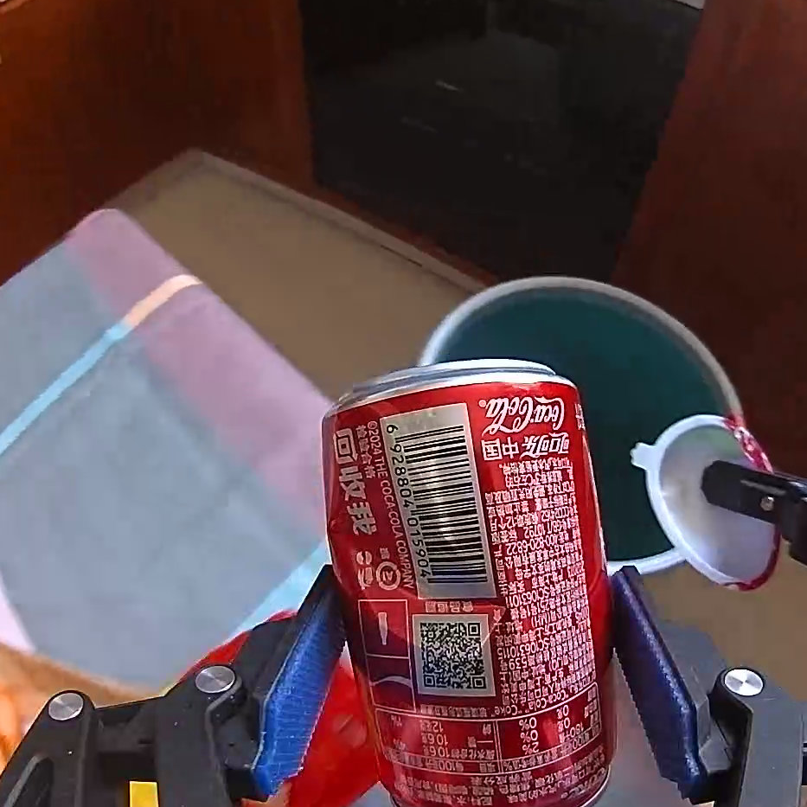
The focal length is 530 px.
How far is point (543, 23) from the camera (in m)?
0.458
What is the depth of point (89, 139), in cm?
80.7
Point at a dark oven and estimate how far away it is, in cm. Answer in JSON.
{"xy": [498, 46], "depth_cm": 51.4}
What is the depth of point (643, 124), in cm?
49.7
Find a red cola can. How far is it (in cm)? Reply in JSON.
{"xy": [464, 522], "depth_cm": 8.8}
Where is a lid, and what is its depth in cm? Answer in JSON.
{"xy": [719, 534], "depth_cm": 21.2}
